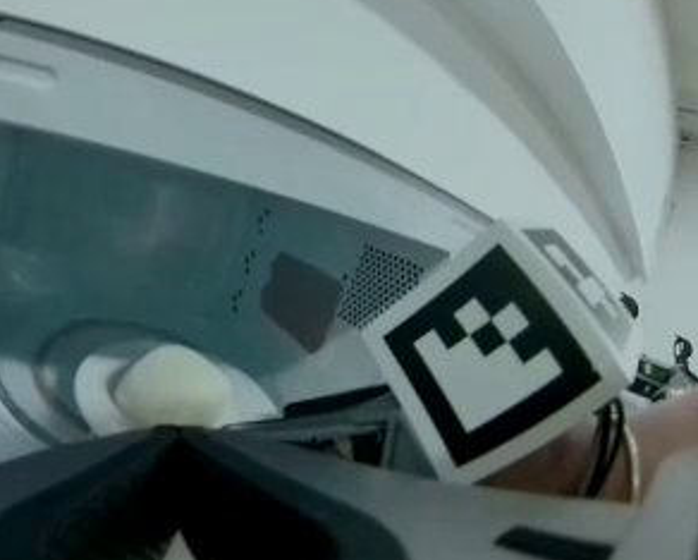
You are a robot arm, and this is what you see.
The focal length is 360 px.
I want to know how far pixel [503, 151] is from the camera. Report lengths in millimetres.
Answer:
About 989 mm from the camera.
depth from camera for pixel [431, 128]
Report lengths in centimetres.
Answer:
74.7 cm, roughly.
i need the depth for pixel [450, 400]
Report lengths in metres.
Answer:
Around 0.126 m.
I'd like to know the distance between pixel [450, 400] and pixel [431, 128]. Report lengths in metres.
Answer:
approx 0.722 m
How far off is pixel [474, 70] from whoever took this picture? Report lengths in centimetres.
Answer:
Roughly 80.1 cm.
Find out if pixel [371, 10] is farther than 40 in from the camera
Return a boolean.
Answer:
false
